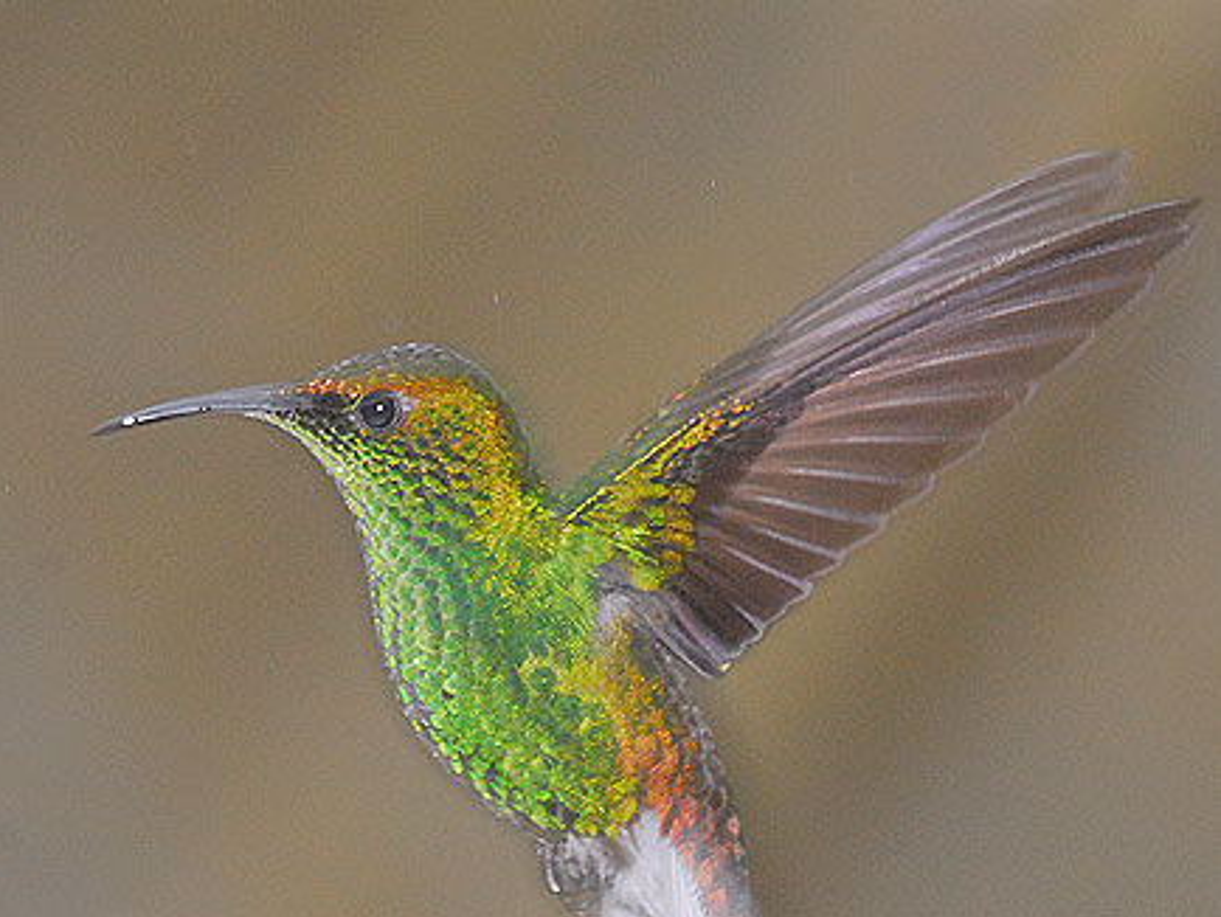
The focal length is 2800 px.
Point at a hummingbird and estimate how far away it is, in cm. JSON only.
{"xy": [687, 575], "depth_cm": 19.2}
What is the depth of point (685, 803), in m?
0.20
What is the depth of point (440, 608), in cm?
18.4
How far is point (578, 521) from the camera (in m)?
0.19
